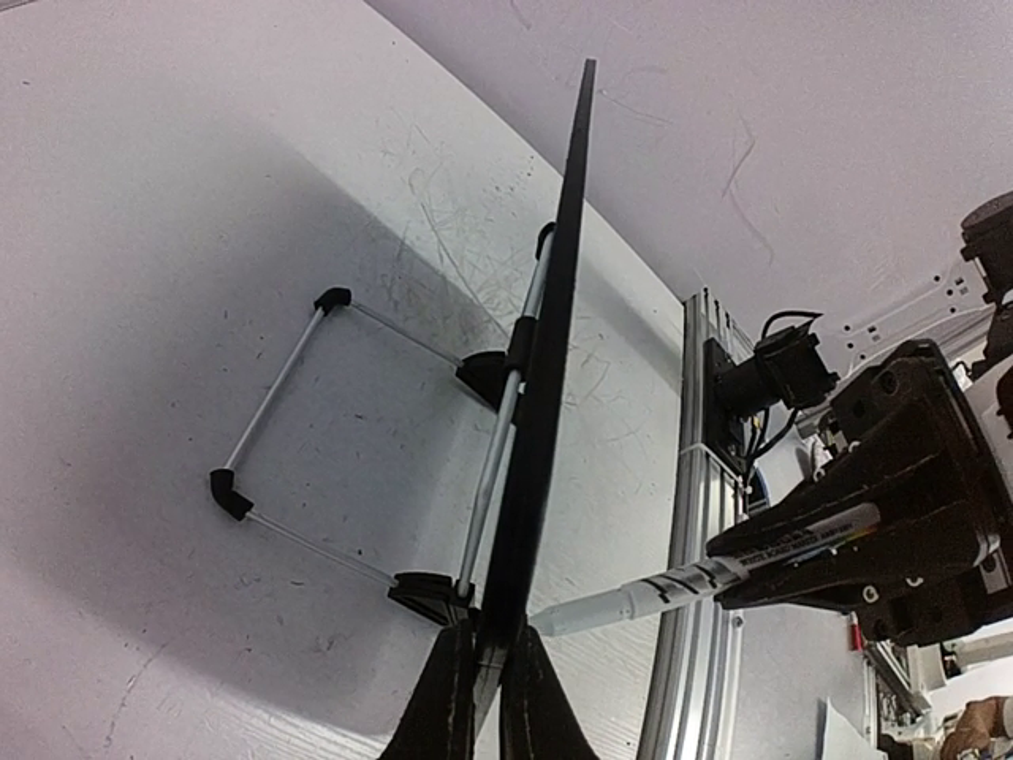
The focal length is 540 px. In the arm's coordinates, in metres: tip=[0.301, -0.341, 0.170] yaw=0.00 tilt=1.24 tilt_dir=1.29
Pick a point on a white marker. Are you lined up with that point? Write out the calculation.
White marker: pixel (687, 585)
Spot straight below the gripper: (260, 678)
Gap right in the image ≈ 0.054 m
Gap up in the image ≈ 0.017 m
Image right, in the arm's axes = (cos(yaw), sin(yaw)) = (cos(0.00), sin(0.00)) = (1.000, 0.000)
Image up, in the arm's axes = (-sin(yaw), cos(yaw)) = (0.000, 1.000)
Move = gap right * image right + gap up * image up = 0.054 * (1.000, 0.000) + 0.017 * (0.000, 1.000) = (0.054, 0.017) m
Goal = tip + move = (0.301, -0.341) + (0.054, 0.017) = (0.355, -0.324) m
Length of the move = sqrt(0.054^2 + 0.017^2) = 0.057 m
Lined up (within 0.02 m)? 0.057 >= 0.02, so no
